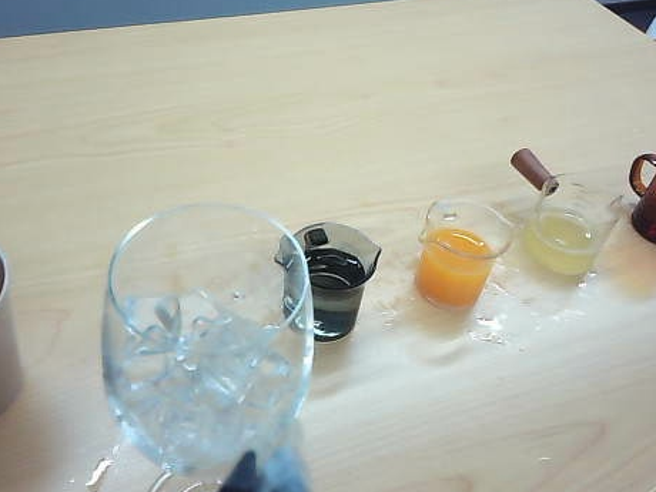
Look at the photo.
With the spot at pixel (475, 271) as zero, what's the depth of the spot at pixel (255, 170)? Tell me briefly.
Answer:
Roughly 4.2 inches farther from the camera.
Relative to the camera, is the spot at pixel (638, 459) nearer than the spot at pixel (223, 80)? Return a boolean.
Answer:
true
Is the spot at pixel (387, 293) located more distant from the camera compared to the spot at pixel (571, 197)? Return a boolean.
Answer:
false
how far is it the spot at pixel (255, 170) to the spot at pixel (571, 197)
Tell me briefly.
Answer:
It comes to 10.7 inches.
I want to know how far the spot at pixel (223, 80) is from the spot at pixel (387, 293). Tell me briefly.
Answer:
It comes to 12.1 inches.
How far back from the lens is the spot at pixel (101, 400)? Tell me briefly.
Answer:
Estimated at 15.5 inches.
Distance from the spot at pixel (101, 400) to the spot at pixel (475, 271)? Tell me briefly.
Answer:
approx 10.1 inches
